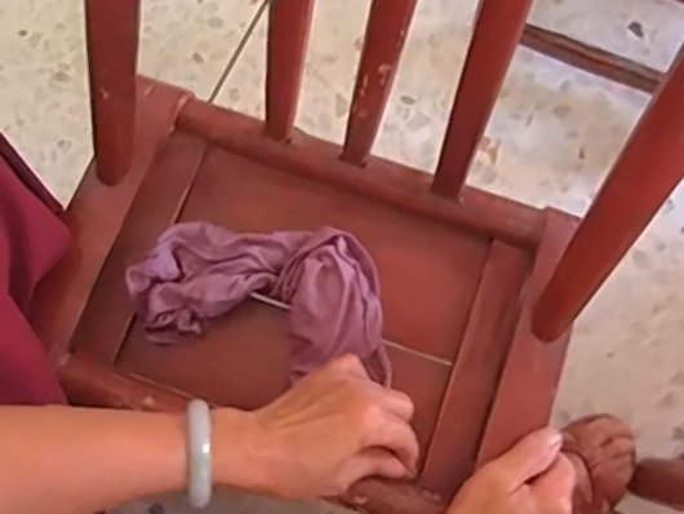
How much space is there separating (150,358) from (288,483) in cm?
15.6

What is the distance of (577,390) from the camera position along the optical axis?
809 millimetres

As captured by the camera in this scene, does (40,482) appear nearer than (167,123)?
Yes

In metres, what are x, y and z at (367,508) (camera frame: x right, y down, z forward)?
(0.017, 0.173, 0.504)

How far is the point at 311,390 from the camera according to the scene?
48.1 centimetres

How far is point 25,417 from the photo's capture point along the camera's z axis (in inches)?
14.27

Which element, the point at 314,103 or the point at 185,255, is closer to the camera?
the point at 185,255

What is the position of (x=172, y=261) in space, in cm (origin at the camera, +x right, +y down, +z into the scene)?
(-12.3, 0.3, 53.2)

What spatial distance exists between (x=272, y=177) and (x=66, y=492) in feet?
0.953

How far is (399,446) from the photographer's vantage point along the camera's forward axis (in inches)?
19.11

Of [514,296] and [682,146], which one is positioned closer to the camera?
[682,146]

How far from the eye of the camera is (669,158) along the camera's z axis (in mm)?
389

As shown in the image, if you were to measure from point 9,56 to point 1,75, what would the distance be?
1.08 inches

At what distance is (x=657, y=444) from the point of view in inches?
31.79

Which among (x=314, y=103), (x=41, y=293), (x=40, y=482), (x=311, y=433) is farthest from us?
(x=314, y=103)

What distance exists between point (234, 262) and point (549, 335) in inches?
8.98

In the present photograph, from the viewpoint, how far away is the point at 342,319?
518mm

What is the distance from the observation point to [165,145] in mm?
580

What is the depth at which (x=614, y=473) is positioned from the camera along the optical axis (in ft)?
2.482

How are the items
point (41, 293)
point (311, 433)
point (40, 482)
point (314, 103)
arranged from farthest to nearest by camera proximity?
point (314, 103), point (41, 293), point (311, 433), point (40, 482)

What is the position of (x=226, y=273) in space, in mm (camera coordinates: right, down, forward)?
(-83, 12, 526)

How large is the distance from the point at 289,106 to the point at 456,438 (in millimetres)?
268

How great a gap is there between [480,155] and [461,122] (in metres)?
0.407
